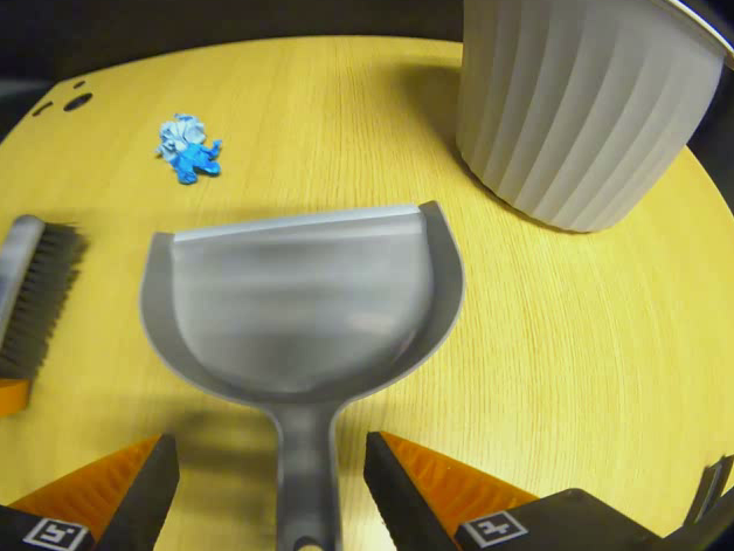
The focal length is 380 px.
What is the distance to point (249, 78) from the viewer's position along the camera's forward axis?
37.6 centimetres

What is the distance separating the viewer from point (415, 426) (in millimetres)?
196

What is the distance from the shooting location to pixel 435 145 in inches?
12.71

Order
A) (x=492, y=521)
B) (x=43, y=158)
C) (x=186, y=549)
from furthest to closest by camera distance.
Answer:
1. (x=43, y=158)
2. (x=186, y=549)
3. (x=492, y=521)

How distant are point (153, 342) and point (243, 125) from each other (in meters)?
0.262

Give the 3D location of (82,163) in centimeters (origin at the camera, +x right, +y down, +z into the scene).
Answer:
(-29.1, -14.2, 29.3)

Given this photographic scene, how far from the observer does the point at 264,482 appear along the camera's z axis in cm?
17.0

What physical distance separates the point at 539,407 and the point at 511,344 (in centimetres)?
5.1

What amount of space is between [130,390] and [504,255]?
276 mm

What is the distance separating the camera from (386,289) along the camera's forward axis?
23.4cm

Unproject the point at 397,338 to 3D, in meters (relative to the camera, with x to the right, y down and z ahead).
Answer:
(0.019, 0.041, 0.216)

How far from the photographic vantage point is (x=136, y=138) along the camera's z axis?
312 millimetres

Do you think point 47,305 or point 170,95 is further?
point 170,95

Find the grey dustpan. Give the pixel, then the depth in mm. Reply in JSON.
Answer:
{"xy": [306, 302], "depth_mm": 226}

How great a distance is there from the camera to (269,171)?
29.0 cm

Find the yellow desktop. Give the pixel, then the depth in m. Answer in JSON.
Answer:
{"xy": [563, 366], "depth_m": 0.222}

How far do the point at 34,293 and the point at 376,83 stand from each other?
413 millimetres

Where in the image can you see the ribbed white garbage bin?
(581, 74)

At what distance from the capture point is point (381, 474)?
0.401ft

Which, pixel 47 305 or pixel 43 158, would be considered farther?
pixel 43 158
